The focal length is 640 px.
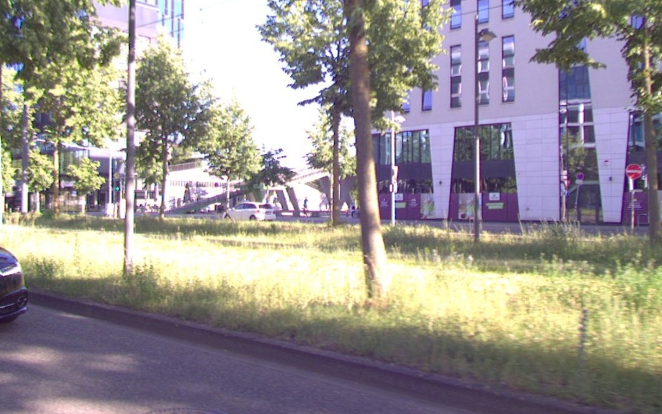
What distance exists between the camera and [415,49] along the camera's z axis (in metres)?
19.7

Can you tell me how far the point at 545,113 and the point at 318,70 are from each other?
24994 mm

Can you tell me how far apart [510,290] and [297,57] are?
1370 centimetres

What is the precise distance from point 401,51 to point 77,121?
21.4 m

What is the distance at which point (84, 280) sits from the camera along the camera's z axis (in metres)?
9.13

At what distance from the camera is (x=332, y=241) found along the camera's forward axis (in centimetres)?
1958

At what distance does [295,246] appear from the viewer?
728 inches

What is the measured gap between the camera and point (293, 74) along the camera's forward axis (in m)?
22.4

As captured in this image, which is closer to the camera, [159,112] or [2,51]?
[2,51]

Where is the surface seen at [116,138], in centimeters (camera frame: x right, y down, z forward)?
(-1237, -384, 3640)

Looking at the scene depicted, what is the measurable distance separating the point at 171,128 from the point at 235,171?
14.4 metres

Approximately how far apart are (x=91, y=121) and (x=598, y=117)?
30538 mm

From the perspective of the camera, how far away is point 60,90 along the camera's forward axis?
33.6 m

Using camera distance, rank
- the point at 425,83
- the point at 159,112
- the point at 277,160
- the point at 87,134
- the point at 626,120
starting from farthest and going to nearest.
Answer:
the point at 277,160
the point at 626,120
the point at 87,134
the point at 159,112
the point at 425,83

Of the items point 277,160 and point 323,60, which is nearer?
point 323,60

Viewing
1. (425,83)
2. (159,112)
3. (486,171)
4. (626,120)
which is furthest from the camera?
(486,171)

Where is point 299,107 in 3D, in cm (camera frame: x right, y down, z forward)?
(-110, -341, 2211)

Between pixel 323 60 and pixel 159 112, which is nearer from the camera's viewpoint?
pixel 323 60

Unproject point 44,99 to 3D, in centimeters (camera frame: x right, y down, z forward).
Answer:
(-1566, -570, 3421)

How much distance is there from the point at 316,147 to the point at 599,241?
22903mm

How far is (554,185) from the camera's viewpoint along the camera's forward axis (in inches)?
1653

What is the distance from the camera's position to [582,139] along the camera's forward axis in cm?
4290

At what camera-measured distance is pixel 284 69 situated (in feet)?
73.3
